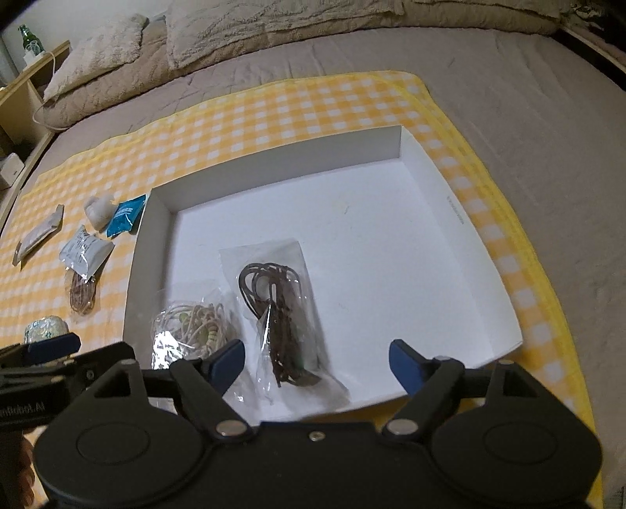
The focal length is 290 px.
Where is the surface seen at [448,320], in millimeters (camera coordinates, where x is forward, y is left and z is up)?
(239, -115, -43)

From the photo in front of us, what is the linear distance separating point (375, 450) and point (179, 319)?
0.787 ft

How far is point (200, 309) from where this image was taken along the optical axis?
249 millimetres

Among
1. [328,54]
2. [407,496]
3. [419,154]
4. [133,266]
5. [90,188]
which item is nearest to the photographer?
[407,496]

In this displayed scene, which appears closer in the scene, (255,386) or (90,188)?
(255,386)

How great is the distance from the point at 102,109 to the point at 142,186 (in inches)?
22.89

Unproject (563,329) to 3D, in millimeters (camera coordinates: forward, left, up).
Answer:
(208, -241, -57)

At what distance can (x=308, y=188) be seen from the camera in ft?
1.09

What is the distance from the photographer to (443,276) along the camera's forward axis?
0.26 metres

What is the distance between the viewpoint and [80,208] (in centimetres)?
40.5

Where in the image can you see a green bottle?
(27, 39)

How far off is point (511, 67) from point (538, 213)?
1.703 feet

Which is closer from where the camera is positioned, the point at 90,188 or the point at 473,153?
the point at 473,153

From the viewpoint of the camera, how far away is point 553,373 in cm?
19.4

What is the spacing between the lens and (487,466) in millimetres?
39

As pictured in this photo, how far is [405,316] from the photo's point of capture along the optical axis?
247mm

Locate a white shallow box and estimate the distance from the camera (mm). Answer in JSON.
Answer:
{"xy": [481, 250], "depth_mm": 217}

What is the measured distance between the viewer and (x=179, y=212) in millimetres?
345

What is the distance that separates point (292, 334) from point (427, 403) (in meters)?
0.17
